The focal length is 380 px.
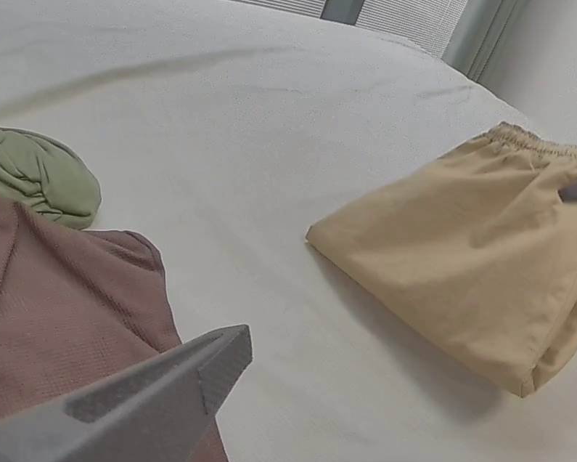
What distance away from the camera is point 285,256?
37.5 centimetres

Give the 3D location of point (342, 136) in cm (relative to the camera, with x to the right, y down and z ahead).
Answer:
(8.3, -14.8, 58.5)

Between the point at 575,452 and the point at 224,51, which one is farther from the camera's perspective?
the point at 224,51

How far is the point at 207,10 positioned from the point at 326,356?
0.959 m

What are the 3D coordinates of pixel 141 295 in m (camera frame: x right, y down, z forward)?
(-0.109, 0.049, 0.289)

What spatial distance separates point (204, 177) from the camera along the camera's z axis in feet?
1.404

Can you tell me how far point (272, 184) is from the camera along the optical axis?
1.483 feet

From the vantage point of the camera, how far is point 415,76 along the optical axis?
102.1cm

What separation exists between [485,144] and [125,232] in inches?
13.63

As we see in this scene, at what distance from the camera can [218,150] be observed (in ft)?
1.541

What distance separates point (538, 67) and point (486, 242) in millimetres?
1995

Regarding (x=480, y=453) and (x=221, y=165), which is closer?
(x=480, y=453)

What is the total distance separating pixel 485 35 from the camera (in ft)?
5.311

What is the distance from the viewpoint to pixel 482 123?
860 mm

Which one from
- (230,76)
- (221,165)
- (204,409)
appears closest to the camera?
(204,409)

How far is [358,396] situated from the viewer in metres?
0.282

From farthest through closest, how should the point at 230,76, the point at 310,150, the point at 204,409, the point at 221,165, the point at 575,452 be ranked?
the point at 230,76 → the point at 310,150 → the point at 221,165 → the point at 575,452 → the point at 204,409

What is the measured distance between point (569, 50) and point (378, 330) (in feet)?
6.767

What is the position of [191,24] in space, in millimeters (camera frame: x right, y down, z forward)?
(-245, -445, 792)

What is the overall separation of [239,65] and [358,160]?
0.329m

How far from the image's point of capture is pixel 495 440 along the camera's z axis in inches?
10.31

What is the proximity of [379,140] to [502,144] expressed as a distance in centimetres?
30.1
